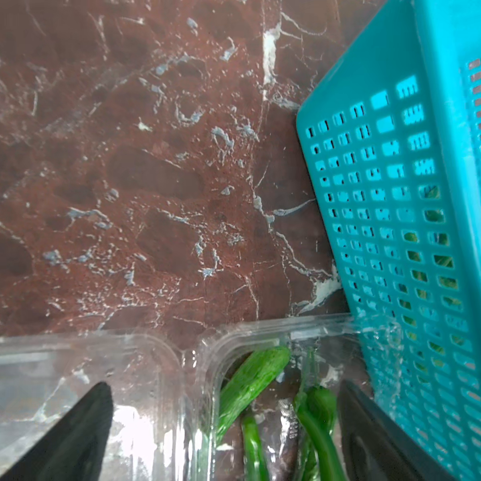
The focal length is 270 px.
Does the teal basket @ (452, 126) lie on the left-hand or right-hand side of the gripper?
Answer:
right
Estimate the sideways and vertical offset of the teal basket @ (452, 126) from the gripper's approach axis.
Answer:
right 0.078 m; up 0.079 m
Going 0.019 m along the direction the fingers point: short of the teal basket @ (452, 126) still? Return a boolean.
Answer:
true
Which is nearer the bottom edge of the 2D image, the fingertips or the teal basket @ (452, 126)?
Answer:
the fingertips
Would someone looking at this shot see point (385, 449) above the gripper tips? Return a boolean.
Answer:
false
